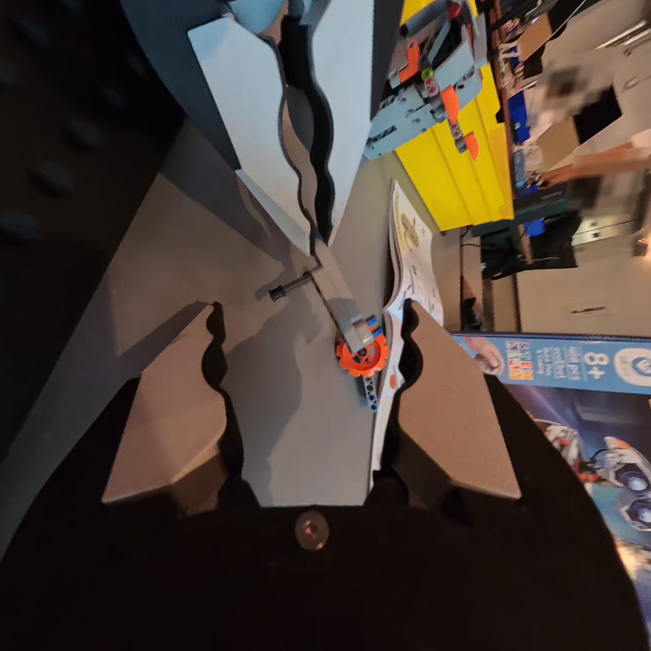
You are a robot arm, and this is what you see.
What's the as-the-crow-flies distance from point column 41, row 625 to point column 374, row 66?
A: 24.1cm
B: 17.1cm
B

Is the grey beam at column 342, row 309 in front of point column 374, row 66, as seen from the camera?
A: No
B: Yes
A

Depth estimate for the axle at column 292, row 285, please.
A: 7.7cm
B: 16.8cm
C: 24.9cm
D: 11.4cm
B

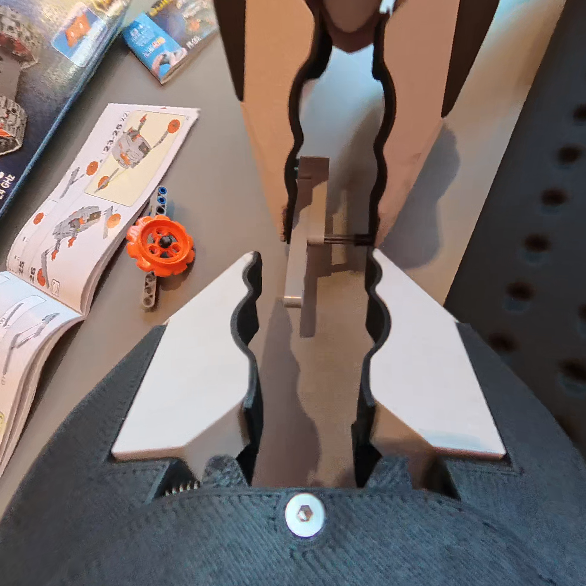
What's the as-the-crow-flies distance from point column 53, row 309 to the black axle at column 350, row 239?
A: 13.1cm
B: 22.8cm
B

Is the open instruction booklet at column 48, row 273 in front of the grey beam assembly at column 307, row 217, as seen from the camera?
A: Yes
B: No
B

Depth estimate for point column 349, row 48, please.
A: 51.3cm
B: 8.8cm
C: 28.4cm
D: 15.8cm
D

